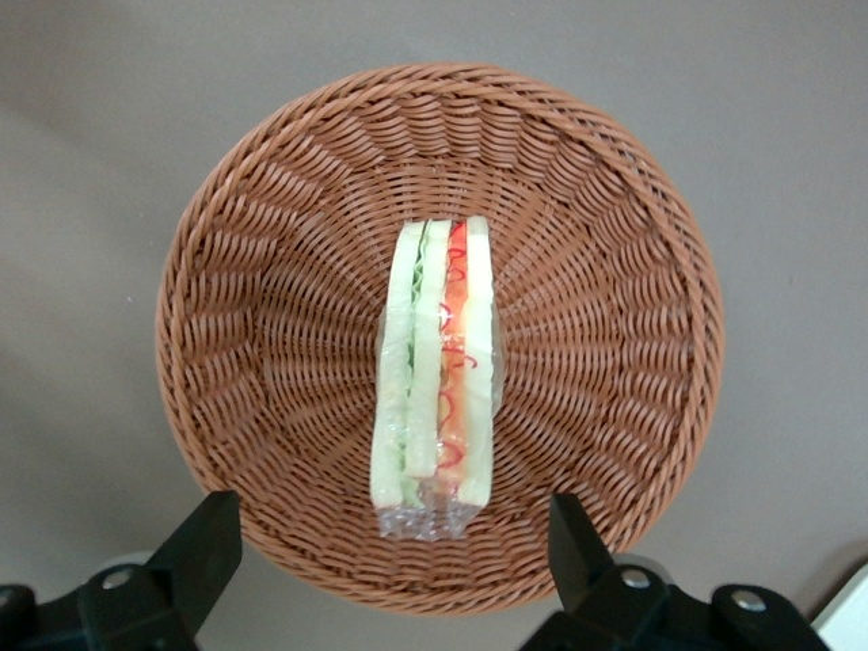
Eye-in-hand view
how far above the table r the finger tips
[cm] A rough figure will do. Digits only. 17
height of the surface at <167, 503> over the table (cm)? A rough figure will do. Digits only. 0
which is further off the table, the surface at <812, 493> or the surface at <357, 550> surface at <357, 550>
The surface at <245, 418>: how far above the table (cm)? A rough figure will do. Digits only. 3
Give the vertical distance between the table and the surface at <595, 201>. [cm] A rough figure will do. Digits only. 3
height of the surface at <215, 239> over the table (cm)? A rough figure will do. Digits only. 5
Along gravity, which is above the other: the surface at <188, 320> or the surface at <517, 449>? surface at <188, 320>
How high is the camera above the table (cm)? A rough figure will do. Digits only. 32
